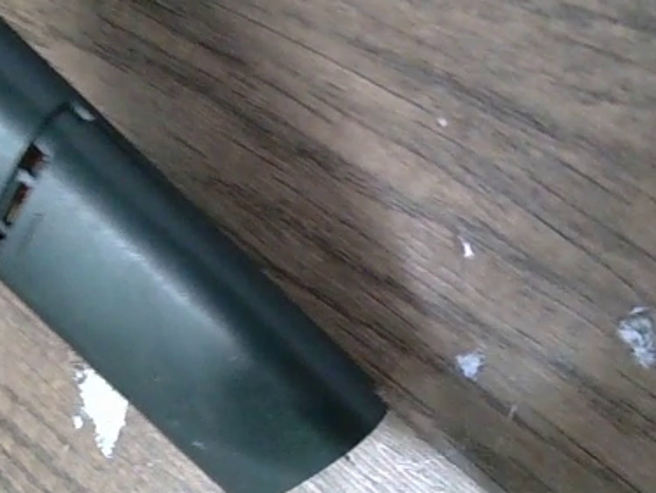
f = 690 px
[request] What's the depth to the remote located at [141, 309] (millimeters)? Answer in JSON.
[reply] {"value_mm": 103}
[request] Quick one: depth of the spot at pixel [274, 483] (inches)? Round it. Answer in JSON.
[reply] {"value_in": 4}
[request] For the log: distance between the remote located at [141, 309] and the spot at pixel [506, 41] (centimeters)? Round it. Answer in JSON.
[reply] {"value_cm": 6}
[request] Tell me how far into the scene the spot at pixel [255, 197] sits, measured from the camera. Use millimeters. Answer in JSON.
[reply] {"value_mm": 121}
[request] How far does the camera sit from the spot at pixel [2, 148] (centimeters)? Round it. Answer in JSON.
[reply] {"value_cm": 10}
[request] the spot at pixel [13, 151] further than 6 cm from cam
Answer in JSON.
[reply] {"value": true}
